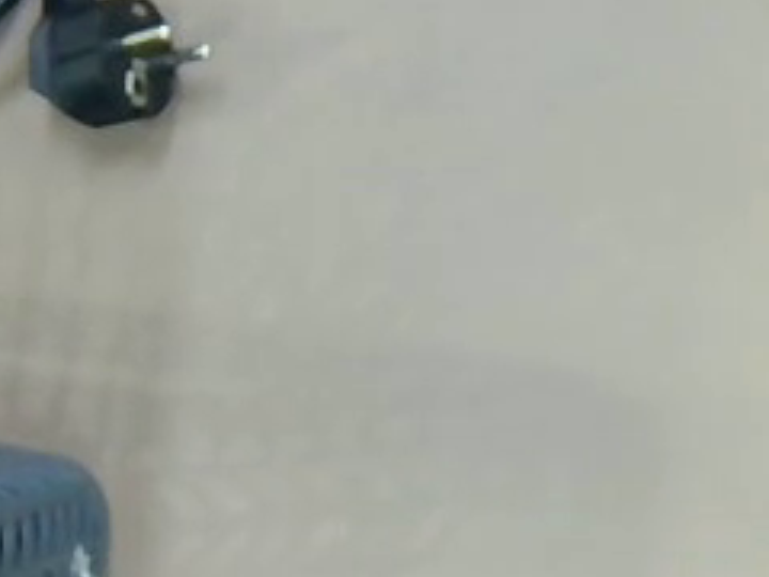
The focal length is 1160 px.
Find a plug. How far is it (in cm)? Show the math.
Location: (100, 62)
Edge pixels: (65, 111), (151, 3)
Apparent size = sqrt((151 - 65)^2 + (111 - 3)^2) = 138 px
True size: about 3.9 cm
Depth = focal length * true size / apparent size = 1160 * 3.9 / 138 = 32.8 cm
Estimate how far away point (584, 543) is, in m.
0.333
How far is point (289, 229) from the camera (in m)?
0.335
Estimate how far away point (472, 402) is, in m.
0.334
